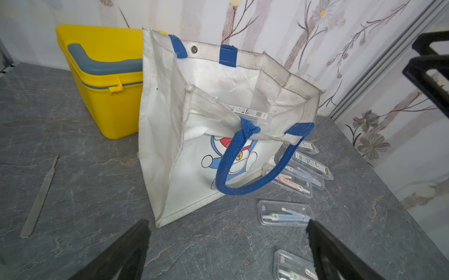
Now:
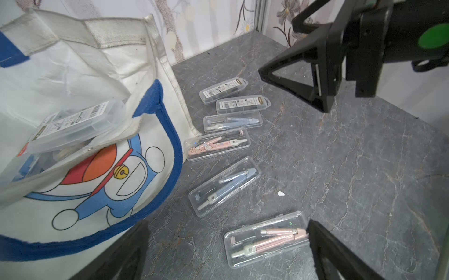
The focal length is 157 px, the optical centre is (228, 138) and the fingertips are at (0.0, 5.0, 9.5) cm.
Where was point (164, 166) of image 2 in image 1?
[249, 169]
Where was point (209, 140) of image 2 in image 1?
[283, 173]
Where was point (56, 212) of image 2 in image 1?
[208, 153]
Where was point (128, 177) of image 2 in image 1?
[238, 161]
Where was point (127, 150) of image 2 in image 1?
[248, 144]
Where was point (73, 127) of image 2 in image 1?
[244, 115]
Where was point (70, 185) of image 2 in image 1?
[222, 144]
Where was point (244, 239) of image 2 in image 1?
[292, 266]
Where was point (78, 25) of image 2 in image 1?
[284, 73]
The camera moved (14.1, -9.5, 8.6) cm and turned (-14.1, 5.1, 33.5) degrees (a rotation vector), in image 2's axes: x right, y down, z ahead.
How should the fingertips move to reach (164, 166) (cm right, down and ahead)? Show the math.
Match in image 1: (249, 169)
Lens distortion: small
Corrected for the turn = (249, 169) rotated by (14.1, -5.1, -33.5) degrees = (238, 120)
Parallax in x = 238 - 164 = 74 px
Pixels from centre = 238 - 228 = 10 px
Depth = (focal length · move right - pixels from centre · move ahead) / parallax = (157 · 14.1 - 10 · 8.6) / 74 = (2213.7 - 86) / 74 = 2127.7 / 74 = 28.8 cm
Right of the camera ≈ -11.6 cm
Down from the camera ≈ 4.8 cm
From the fingertips = (right, down, depth) - fingertips = (-11.6, 4.8, 28.8) - (0.0, 5.0, 9.5) = (-11.6, -0.2, 19.3) cm
Between the fingers? no
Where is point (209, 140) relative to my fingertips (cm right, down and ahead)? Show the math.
Match in image 1: (283, 173)
Lens distortion: small
Corrected for the turn = (283, 173) rotated by (14.1, -5.1, -33.5) degrees = (267, 104)
Parallax in x = 267 - 209 = 58 px
Pixels from centre = 267 - 228 = 39 px
Depth = (focal length · move right - pixels from centre · move ahead) / parallax = (157 · 14.1 - 39 · 8.6) / 58 = (2213.7 - 335.4) / 58 = 1878.3 / 58 = 32.4 cm
Right of the camera = (x - centre x) · depth / focal length = (209 - 228) · 32.4 / 157 = -3.9 cm
Down from the camera = (y - centre y) · depth / focal length = (140 - 138) · 32.4 / 157 = 0.4 cm
From the fingertips = (right, down, depth) - fingertips = (-3.9, 0.4, 32.4) - (0.0, 5.0, 9.5) = (-3.9, -4.6, 22.9) cm
Between the fingers? no
